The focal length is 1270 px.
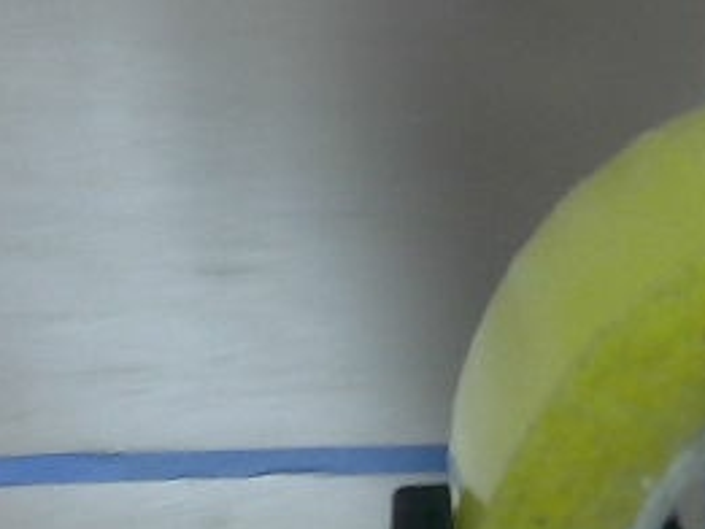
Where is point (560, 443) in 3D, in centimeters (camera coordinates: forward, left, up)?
(12.1, -2.0, -1.7)

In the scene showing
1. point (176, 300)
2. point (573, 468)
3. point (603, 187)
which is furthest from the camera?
point (176, 300)

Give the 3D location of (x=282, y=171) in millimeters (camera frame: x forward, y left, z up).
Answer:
(356, 19, 26)

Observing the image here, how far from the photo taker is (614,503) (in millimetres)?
122

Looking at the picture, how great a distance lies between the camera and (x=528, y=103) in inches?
13.72

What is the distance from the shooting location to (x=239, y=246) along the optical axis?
0.36m

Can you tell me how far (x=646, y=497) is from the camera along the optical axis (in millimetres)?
122

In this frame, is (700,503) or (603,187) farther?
(700,503)

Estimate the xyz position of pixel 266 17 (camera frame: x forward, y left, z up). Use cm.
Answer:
(34.3, 2.3, 6.7)

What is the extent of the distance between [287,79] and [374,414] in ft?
0.34

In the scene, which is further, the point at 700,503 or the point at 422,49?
the point at 700,503

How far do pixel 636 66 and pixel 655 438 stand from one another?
242 millimetres

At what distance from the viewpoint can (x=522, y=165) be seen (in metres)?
0.35

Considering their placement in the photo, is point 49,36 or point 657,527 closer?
point 657,527

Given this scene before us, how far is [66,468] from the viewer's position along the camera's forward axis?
38.5cm

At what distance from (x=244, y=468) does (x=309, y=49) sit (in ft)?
0.42

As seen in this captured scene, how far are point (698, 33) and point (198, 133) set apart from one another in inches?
5.53

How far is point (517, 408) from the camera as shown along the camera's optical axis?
0.13 m

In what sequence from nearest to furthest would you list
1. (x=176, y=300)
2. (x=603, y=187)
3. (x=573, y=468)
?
1. (x=573, y=468)
2. (x=603, y=187)
3. (x=176, y=300)

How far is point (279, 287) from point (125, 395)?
57mm

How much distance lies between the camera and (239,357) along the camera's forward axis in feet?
1.23

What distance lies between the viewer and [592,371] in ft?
0.39

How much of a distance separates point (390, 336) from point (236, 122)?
7.6 cm
